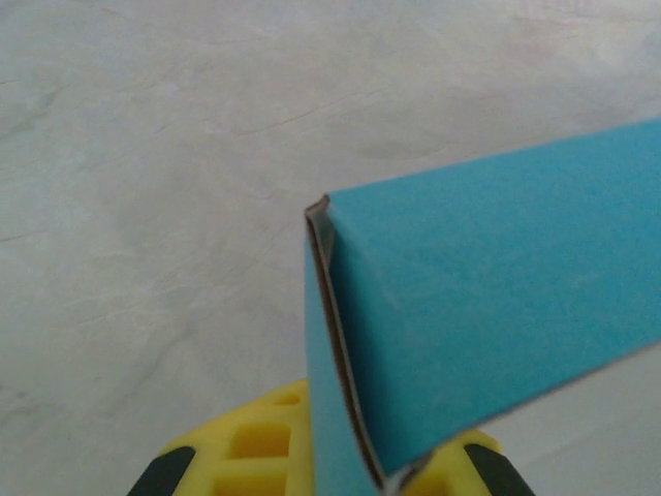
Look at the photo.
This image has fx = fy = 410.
[INFO] camera range to the point at (28, 158): 7.2 in.
[INFO] the point at (57, 274) camera distance: 6.3 in.
[INFO] depth to the point at (273, 117): 8.3 in.
[INFO] shallower of the point at (354, 55) and the point at (211, 453): The point at (211, 453).
[INFO] range to the point at (201, 91): 8.4 in.
[INFO] direct distance the point at (28, 158)–the point at (127, 43): 3.4 in.
[INFO] estimated depth of the point at (127, 43): 8.7 in.
